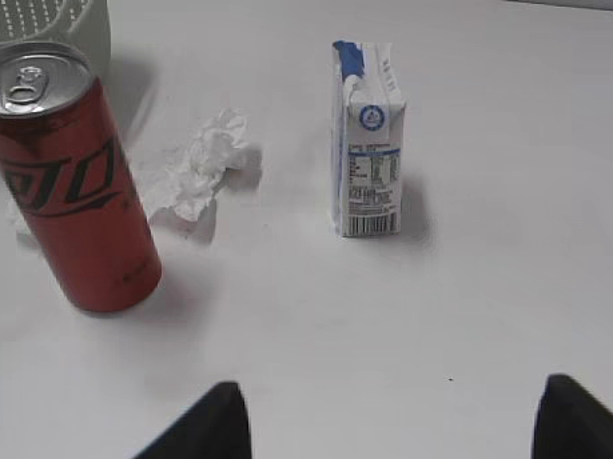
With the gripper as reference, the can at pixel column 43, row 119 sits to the left.
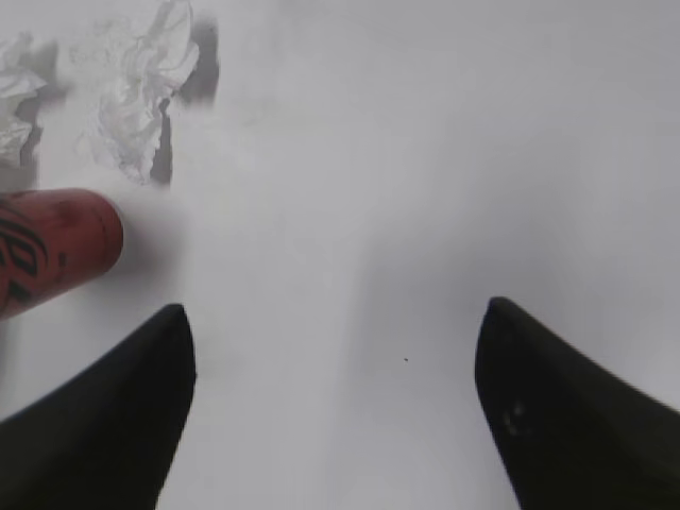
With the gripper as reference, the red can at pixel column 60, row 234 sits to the left.
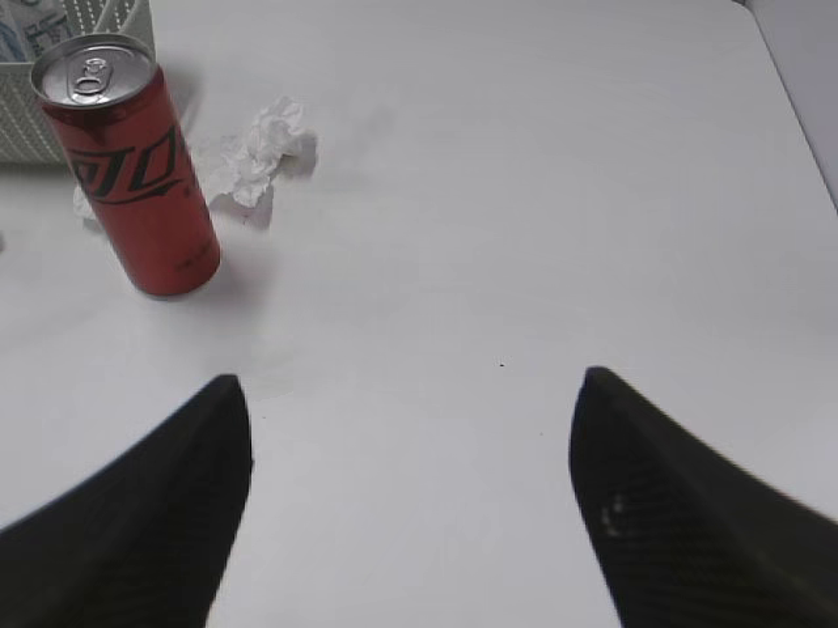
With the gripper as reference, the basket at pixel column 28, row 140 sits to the left.
